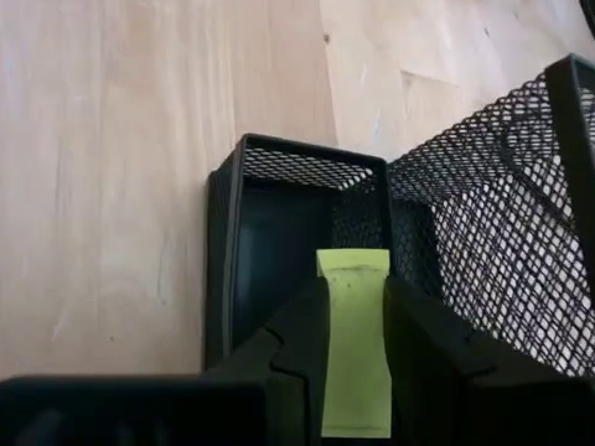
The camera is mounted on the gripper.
Relative to the camera, point <222, 63> sits at a depth of 0.165 m.
Relative to the camera, point <270, 209> sits at a depth of 0.155 m.
Relative to the camera, point <428, 24> sits at a depth of 0.242 m.
